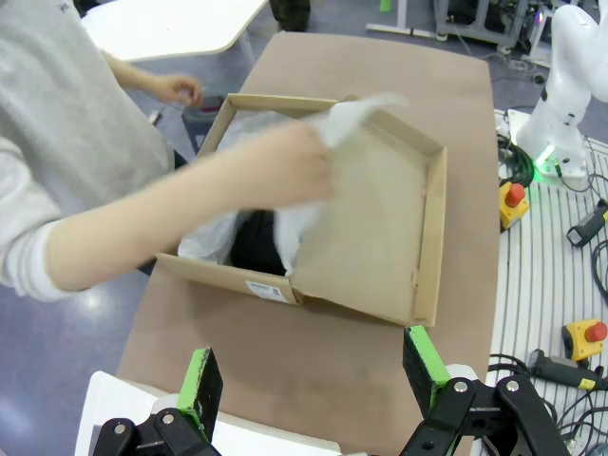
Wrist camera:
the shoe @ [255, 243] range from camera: 55.1 cm
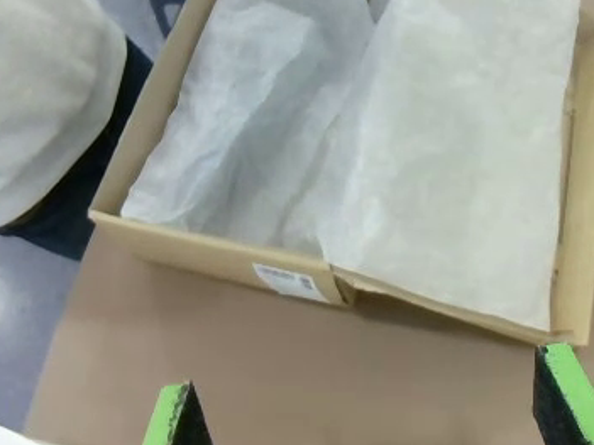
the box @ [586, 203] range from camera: 51.5 cm
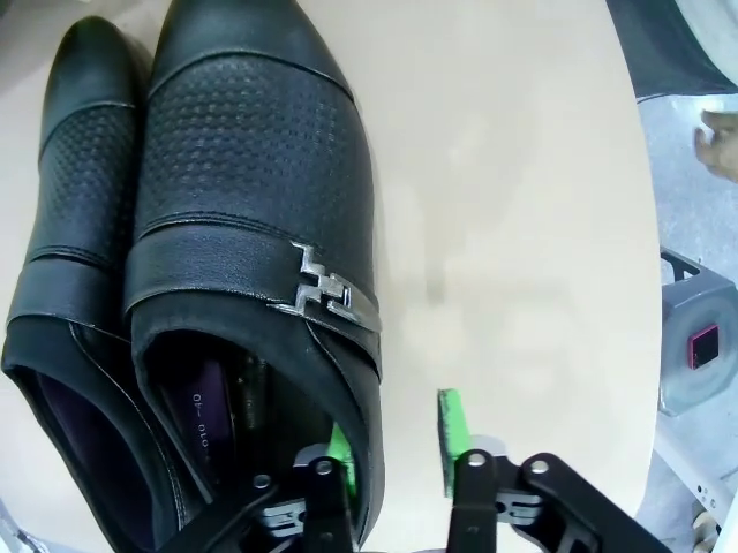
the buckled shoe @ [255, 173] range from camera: 12.9 cm
